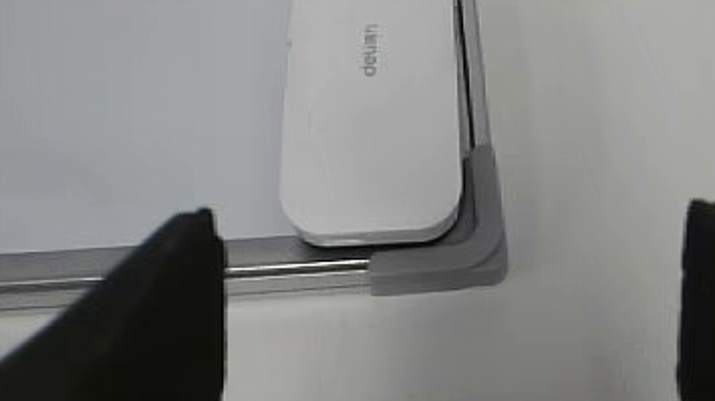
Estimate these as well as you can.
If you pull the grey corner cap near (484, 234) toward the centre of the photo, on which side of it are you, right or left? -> left
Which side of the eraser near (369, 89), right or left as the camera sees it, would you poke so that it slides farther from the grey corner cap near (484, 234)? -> right
